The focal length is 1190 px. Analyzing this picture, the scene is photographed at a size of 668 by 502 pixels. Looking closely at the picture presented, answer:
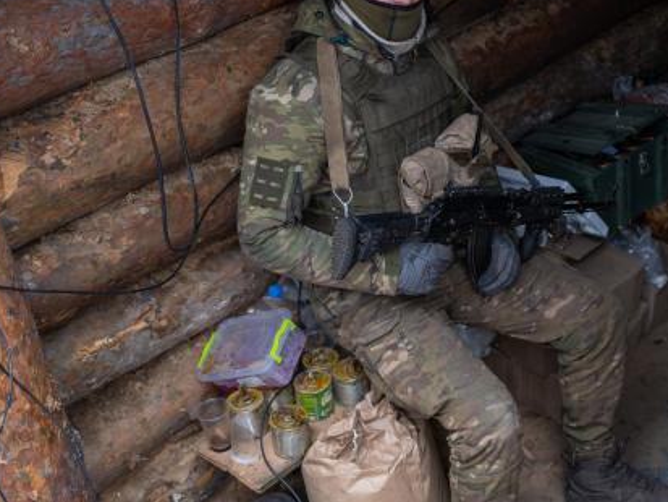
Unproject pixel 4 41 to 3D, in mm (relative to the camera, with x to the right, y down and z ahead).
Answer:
(-934, -594, 3446)

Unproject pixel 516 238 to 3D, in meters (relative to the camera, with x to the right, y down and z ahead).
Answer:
(0.69, -0.05, 4.44)

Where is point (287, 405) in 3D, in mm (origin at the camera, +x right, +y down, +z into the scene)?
(-162, 538, 4154)

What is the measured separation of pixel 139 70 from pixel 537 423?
2386 millimetres

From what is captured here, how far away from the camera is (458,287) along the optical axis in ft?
14.3

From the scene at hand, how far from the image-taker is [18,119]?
3625mm

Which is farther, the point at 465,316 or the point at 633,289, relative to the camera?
the point at 633,289

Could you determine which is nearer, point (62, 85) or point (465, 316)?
point (62, 85)

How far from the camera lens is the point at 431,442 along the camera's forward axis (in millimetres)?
4184

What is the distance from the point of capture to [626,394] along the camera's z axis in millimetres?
5300

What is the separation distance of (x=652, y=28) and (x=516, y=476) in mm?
3266

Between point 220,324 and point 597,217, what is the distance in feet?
6.19

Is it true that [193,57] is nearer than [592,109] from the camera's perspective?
Yes

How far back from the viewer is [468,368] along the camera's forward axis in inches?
160

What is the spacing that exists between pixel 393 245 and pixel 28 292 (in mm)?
1175

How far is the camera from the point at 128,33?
3.79m

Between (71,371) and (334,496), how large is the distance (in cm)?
95

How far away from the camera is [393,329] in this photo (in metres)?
4.11

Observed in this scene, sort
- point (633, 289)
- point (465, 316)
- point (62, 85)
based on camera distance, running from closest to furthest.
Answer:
point (62, 85)
point (465, 316)
point (633, 289)

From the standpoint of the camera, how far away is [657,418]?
5141mm

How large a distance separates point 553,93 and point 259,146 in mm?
2306

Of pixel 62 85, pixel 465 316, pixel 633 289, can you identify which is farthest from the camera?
pixel 633 289

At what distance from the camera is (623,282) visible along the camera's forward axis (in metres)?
5.15
